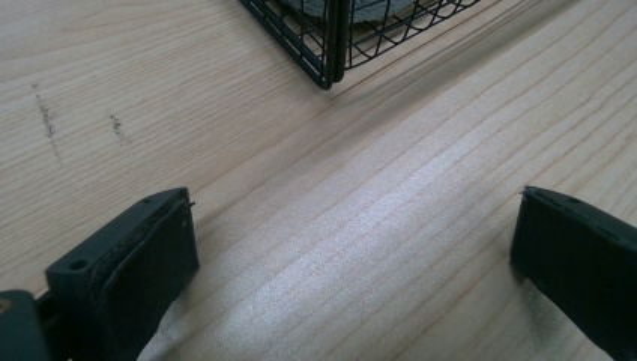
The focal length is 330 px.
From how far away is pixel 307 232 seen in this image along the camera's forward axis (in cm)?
10.2

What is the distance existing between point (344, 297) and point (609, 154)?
10.5 centimetres

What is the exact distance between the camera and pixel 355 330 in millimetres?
89

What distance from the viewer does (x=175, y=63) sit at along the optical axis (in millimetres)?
134

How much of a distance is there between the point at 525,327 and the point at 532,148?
0.199 ft

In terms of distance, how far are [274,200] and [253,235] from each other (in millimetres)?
13

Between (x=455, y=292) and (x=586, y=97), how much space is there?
9.6 cm

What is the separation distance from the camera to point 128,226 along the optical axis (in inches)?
2.49

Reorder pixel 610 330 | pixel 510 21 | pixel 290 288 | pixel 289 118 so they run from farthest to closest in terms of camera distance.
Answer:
1. pixel 510 21
2. pixel 289 118
3. pixel 290 288
4. pixel 610 330

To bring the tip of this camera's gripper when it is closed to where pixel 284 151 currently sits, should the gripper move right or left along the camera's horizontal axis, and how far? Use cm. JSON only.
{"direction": "left", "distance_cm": 2.2}

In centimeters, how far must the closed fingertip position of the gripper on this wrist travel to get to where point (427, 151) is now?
3.4

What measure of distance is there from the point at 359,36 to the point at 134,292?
12.7cm

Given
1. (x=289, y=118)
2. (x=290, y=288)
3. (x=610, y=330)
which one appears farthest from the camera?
(x=289, y=118)

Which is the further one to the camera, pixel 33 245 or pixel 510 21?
pixel 510 21

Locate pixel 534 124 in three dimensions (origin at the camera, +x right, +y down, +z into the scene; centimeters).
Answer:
(7.9, -2.1, 11.9)

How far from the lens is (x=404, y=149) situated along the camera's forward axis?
0.115m

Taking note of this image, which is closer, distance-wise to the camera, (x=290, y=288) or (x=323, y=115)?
(x=290, y=288)

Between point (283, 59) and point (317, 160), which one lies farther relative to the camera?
point (283, 59)

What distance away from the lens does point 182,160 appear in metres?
0.114

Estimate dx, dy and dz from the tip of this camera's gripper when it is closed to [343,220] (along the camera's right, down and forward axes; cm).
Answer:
(-0.2, 0.5, -1.0)

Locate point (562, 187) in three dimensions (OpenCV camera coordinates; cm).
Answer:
(8.1, 0.2, 10.8)

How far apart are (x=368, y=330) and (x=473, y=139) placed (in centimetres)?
7.5

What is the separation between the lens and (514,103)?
0.405ft

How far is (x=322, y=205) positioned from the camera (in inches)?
4.17

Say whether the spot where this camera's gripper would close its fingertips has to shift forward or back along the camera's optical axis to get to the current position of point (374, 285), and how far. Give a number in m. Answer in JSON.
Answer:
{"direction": "back", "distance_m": 0.019}

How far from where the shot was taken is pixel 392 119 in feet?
0.396

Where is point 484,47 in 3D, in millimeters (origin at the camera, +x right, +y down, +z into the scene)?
(70, -56, 137)
